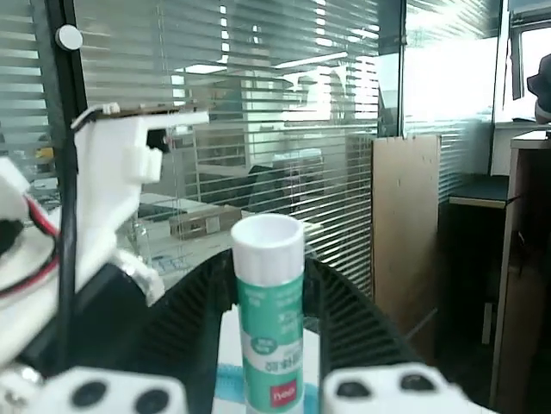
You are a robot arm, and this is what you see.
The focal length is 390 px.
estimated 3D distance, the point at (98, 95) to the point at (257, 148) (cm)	37
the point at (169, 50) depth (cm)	73
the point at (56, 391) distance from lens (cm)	7
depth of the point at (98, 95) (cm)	64
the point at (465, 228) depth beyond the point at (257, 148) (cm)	80
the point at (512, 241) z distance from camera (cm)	108
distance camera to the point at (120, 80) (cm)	67
